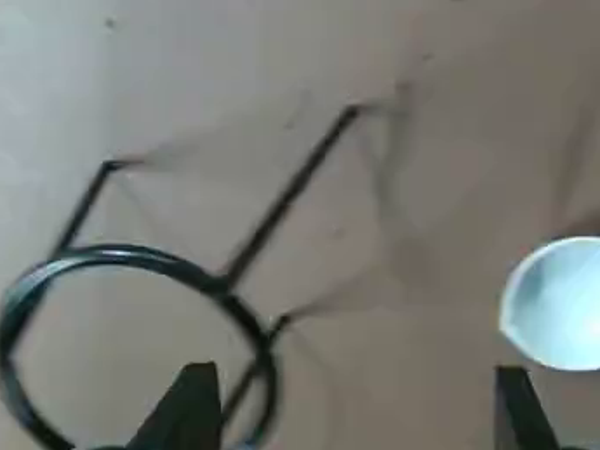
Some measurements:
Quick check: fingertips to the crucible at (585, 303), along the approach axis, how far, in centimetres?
roughly 14.4 cm

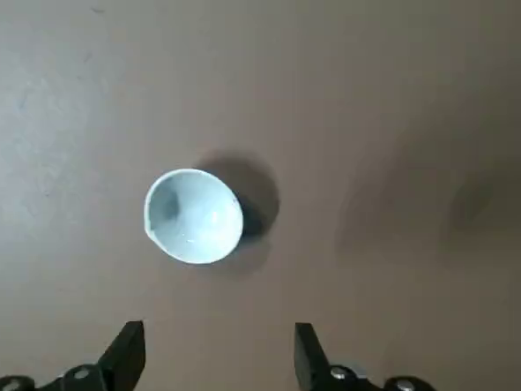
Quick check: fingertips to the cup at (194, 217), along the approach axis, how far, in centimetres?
roughly 9.1 cm

